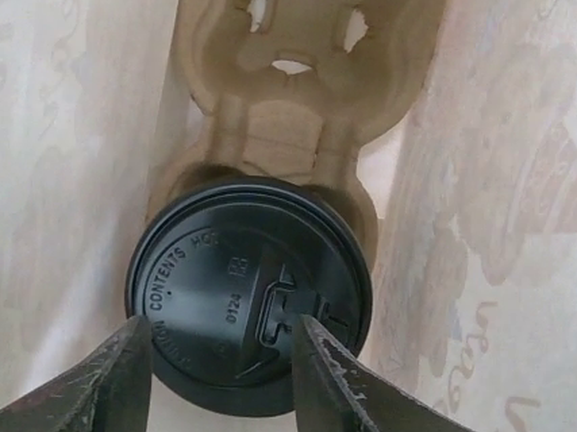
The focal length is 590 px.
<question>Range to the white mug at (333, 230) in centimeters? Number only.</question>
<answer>not visible</answer>
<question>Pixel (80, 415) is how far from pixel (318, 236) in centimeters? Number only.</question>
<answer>10.3</answer>
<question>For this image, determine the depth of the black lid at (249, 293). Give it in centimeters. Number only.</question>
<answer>17.6</answer>
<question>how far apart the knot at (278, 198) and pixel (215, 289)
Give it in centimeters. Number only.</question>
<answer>not found</answer>
